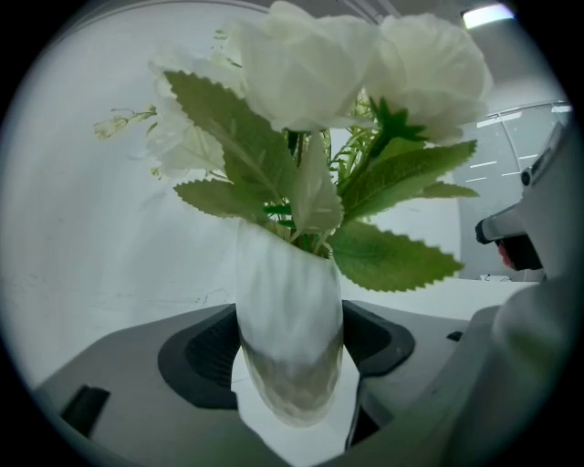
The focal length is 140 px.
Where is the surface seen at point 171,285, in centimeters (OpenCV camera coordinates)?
(-18.6, 8.2, 16.2)

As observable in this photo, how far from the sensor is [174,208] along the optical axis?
17.4 centimetres

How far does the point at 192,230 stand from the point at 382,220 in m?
0.543

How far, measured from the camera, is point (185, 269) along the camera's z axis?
17.7 centimetres

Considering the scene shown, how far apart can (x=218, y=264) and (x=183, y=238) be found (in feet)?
0.224

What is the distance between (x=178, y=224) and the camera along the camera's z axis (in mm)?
176

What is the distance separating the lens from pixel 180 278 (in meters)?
0.171

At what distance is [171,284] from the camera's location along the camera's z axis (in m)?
0.163

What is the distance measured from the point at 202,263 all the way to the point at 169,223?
8.0cm

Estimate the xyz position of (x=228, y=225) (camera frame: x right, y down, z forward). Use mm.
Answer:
(-104, -12, 212)

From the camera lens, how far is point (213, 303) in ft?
0.618

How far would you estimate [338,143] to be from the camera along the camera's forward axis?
360mm

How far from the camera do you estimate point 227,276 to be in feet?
0.672

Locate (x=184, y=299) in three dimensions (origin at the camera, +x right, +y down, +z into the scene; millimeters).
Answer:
(-167, 104, 169)

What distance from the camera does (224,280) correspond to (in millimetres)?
202

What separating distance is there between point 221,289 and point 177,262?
0.081 metres
